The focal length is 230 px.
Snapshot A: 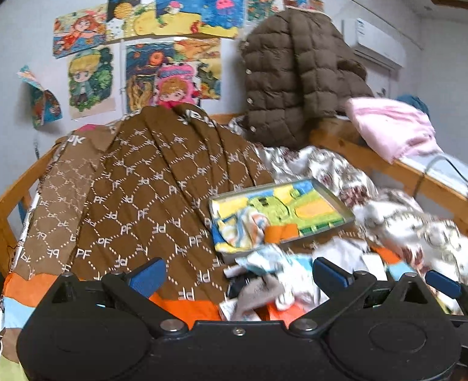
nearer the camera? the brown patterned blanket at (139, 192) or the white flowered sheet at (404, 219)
the white flowered sheet
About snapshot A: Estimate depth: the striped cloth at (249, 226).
53.2 centimeters
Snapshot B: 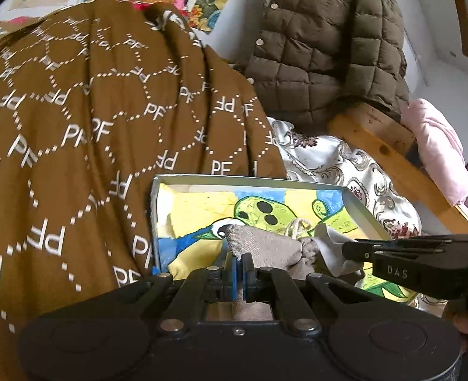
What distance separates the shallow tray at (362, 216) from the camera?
37.6 centimeters
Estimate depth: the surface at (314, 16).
48.9 centimeters
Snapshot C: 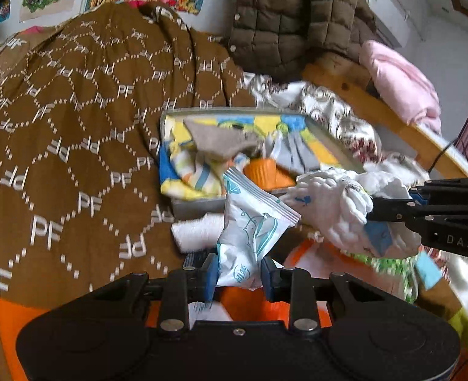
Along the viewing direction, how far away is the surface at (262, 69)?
72.0 centimeters
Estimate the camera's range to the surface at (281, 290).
9.4 centimeters
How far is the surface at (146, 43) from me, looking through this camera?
44.9 centimeters
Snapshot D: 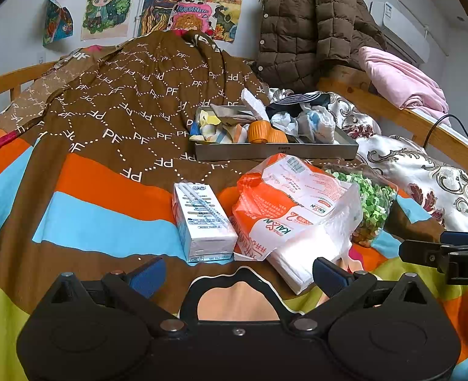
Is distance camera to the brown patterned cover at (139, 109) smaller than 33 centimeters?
no
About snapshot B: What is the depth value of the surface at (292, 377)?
3.7 centimeters
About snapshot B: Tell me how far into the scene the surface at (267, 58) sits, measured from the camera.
60.2 centimeters
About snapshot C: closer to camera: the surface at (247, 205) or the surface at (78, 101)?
the surface at (247, 205)
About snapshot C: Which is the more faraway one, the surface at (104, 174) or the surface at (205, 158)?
the surface at (205, 158)
